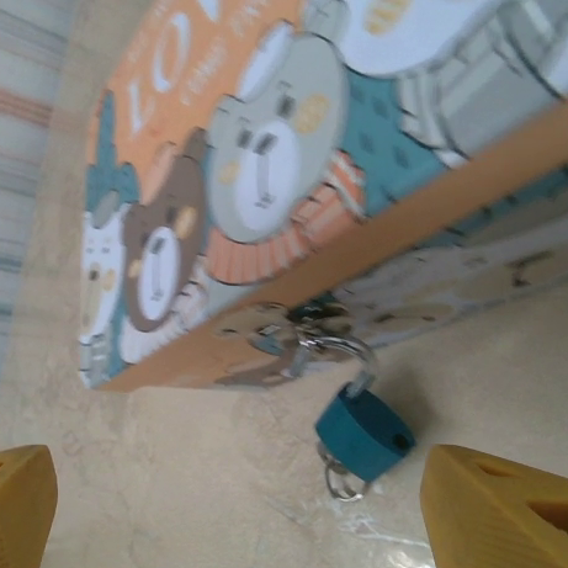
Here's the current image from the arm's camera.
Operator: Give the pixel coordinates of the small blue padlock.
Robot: (364, 431)
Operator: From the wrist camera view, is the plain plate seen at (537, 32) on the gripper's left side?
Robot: I don't see a plain plate.
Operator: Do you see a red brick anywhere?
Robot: Nope.
